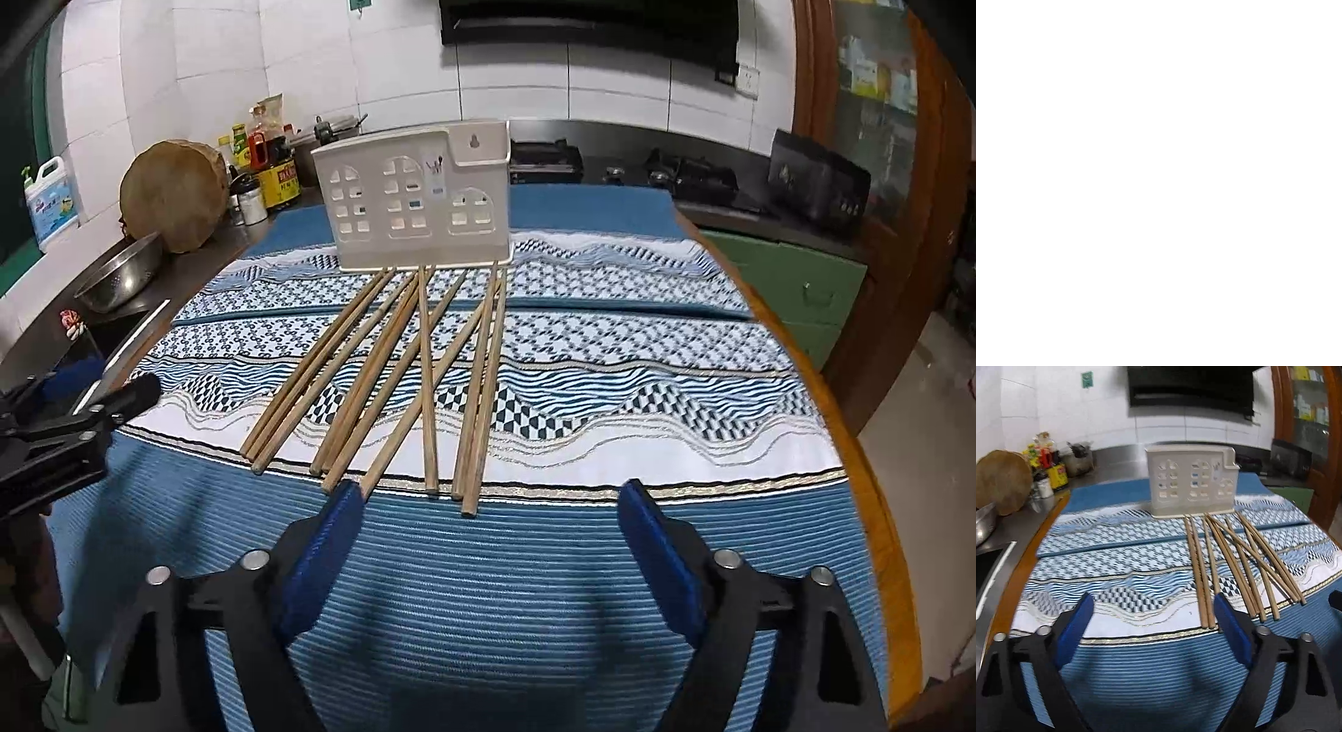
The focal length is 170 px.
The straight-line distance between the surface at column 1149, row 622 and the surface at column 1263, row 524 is 30.8 centimetres.
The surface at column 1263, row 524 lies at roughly 32.7 centimetres from the camera.
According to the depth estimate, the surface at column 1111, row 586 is 23.1 centimetres from the camera.
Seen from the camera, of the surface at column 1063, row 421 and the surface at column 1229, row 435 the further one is the surface at column 1229, row 435.
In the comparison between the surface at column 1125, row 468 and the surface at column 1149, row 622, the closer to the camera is the surface at column 1149, row 622.
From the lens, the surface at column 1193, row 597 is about 21.2 centimetres away.
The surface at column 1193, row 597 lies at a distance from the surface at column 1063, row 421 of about 122.9 centimetres.
